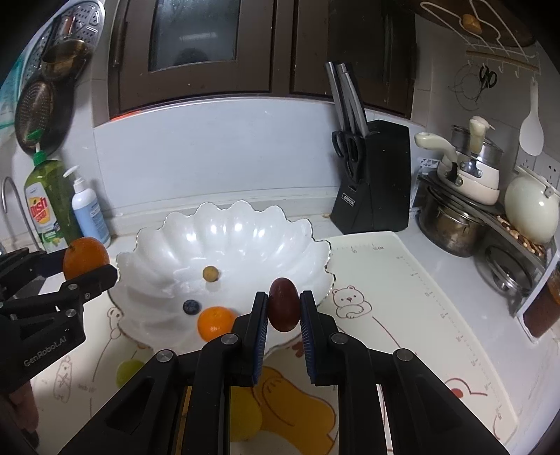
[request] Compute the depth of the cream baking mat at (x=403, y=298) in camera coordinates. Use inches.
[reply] 11in
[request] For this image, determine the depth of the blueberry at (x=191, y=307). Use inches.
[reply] 9in
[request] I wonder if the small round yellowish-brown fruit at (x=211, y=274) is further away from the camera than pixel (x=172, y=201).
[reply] no
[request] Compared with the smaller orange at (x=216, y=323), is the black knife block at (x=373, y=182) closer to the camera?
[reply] no
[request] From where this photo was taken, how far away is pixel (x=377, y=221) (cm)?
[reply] 40cm
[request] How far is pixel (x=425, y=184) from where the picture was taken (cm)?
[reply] 44cm
